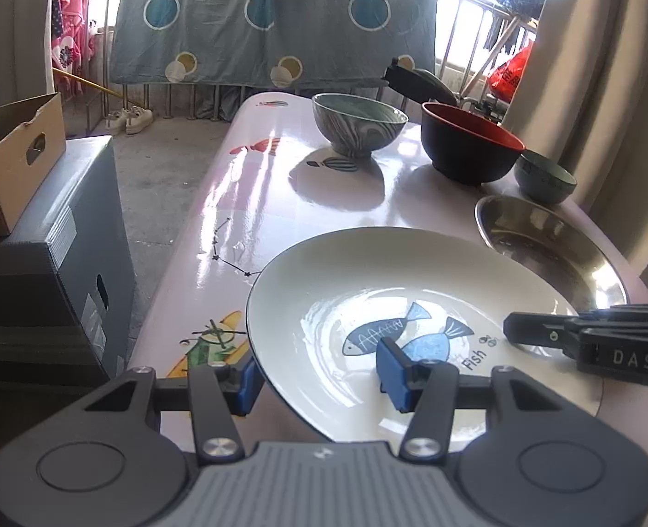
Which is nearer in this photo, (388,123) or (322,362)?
(322,362)

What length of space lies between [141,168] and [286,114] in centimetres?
103.7

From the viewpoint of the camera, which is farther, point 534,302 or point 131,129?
point 131,129

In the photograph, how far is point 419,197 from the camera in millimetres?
369

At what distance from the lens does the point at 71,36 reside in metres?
1.262

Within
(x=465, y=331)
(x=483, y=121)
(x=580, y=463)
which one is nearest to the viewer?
(x=580, y=463)

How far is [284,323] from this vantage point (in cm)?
14.9

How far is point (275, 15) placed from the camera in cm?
135.4

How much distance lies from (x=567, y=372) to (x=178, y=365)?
0.221 m

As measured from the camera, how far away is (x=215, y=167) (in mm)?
343

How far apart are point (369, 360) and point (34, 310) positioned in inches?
19.25

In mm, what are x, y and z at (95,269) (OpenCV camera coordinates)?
(-387, 10, 492)

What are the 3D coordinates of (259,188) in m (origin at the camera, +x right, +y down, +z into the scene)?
(-0.062, -0.072, 0.323)

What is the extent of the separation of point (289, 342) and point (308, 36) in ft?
5.675

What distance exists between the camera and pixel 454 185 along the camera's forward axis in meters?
0.415

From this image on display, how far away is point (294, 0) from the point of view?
1304 mm

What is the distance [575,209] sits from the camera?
1.582 ft

